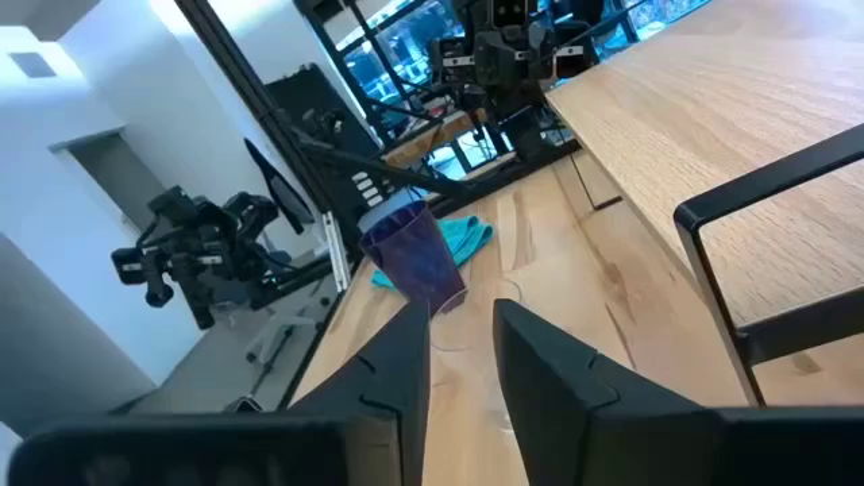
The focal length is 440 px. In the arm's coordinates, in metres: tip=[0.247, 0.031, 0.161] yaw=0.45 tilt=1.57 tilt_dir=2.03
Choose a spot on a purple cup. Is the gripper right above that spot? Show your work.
Purple cup: pixel (420, 263)
Where the gripper would land: (528, 405)
Error right in the image ≈ -0.085 m
Error up in the image ≈ 0.332 m
Image right, in the arm's axes = (cos(yaw), sin(yaw)) = (cos(0.45), sin(0.45)) = (0.900, 0.435)
Image up, in the arm's axes = (-sin(yaw), cos(yaw)) = (-0.435, 0.900)
Move = error right × image right + error up × image up = -0.085 × (0.900, 0.435) + 0.332 × (-0.435, 0.900) = (-0.221, 0.262) m
Goal = tip + move = (0.247, 0.031) + (-0.221, 0.262) = (0.026, 0.293) m
Length of the move = √((-0.221)² + 0.262²) = 0.343 m
Lined up (within 0.02 m)? 0.343 ≥ 0.02, so no
